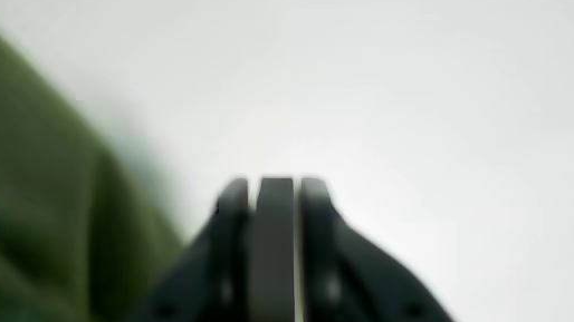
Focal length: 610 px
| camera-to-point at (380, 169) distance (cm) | 22.9 |
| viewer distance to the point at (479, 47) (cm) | 23.6 |
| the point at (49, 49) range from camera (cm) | 21.3 |
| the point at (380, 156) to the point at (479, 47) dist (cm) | 5.6 |
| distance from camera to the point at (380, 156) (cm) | 22.9 |
